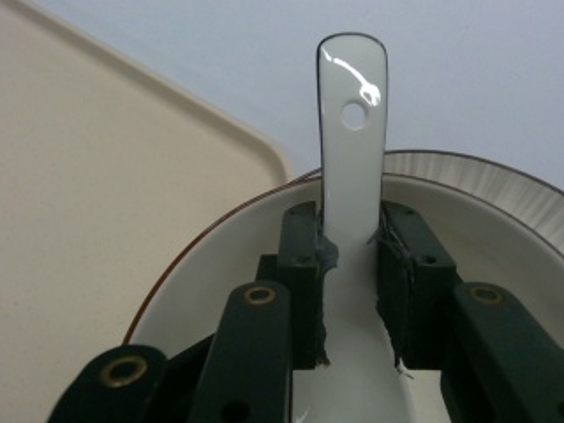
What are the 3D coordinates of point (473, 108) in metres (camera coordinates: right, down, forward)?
(0.105, -0.056, 0.200)

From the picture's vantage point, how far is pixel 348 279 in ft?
0.302

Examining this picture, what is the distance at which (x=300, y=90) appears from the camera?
216mm

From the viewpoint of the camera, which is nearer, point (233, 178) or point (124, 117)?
point (233, 178)

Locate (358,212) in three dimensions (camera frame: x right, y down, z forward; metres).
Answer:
(0.018, 0.000, 0.089)

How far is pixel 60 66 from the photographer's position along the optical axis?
0.772ft

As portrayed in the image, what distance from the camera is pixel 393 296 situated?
8.1 centimetres

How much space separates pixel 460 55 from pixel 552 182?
93mm

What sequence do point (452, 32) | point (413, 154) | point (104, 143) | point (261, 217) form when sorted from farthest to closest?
point (452, 32)
point (104, 143)
point (413, 154)
point (261, 217)

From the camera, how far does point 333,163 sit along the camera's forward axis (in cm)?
8.6

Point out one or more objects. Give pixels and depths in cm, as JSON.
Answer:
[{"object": "spoon handle", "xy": [351, 133], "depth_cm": 8.4}]

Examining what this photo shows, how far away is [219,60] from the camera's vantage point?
0.232m

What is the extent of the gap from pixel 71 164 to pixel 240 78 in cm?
10.0

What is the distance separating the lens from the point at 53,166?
0.203 meters

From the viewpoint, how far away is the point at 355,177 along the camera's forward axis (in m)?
0.087

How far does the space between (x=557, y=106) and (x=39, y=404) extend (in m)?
0.279

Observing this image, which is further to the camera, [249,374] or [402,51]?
[402,51]

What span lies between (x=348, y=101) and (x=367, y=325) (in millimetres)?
54
